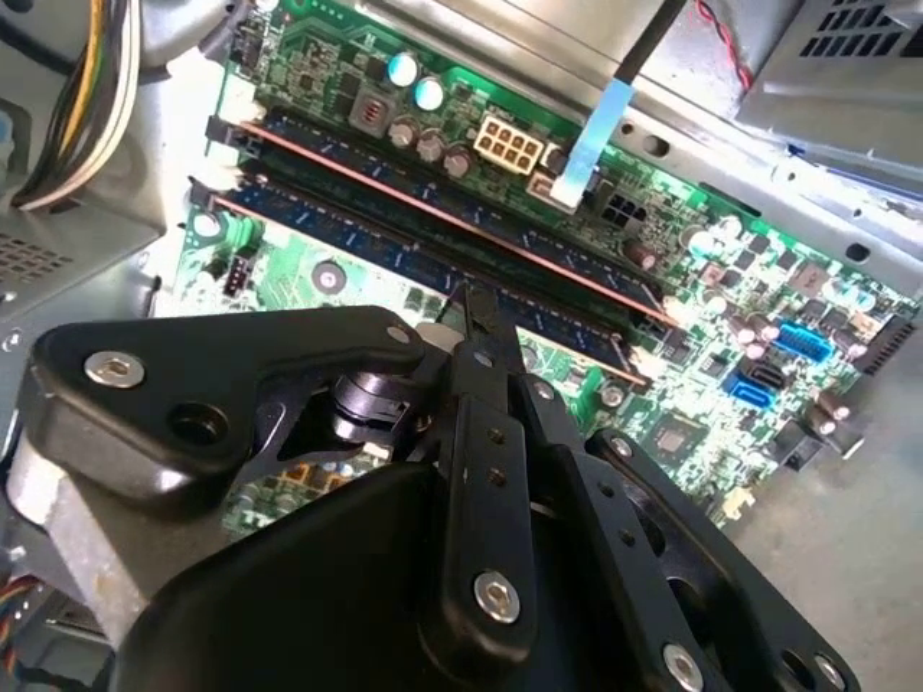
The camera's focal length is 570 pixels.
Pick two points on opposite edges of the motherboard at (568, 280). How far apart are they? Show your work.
Real size ≈ 23.7 cm
Opposite edges: (210, 139), (847, 390)
Size in the image = √((847 - 210)² + (390 - 139)²) = 685 px
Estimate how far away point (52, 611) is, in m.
0.21
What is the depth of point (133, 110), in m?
0.18
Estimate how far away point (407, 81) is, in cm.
16.1
